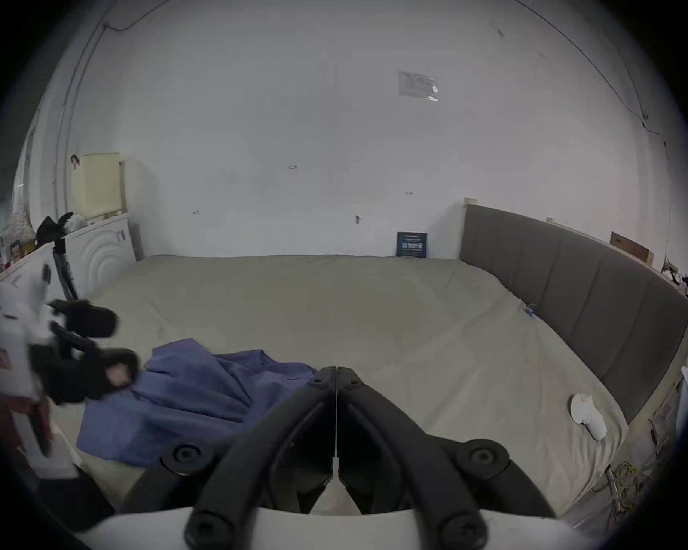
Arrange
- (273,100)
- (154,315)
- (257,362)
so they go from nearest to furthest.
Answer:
(257,362) < (154,315) < (273,100)

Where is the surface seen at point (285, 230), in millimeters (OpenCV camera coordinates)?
(-319, -244, 1119)

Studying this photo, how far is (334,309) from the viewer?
60.4 cm

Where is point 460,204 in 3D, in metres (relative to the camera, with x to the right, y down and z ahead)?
(0.661, -0.399, 1.052)

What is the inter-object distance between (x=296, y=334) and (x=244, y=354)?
135mm

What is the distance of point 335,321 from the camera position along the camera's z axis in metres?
0.548

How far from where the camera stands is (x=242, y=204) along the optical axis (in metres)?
1.061

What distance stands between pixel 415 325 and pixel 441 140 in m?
1.009

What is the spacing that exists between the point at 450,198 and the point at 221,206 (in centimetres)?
130.1

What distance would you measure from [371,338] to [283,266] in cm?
60.4

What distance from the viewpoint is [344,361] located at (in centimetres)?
41.7

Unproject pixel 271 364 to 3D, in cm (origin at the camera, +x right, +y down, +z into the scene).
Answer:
(-14.5, 18.1, 38.7)

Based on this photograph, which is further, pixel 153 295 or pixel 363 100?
pixel 363 100

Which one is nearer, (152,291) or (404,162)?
(152,291)

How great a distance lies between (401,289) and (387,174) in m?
0.643

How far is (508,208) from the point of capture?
1037mm

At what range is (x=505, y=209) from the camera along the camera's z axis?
1042 mm

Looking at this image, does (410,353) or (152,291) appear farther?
(152,291)

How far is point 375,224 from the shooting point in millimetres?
1115

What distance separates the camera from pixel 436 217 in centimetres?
109.0

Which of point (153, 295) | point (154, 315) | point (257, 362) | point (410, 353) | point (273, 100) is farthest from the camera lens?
point (273, 100)

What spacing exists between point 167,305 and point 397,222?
43.96 inches

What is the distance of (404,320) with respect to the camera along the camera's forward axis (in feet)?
1.788
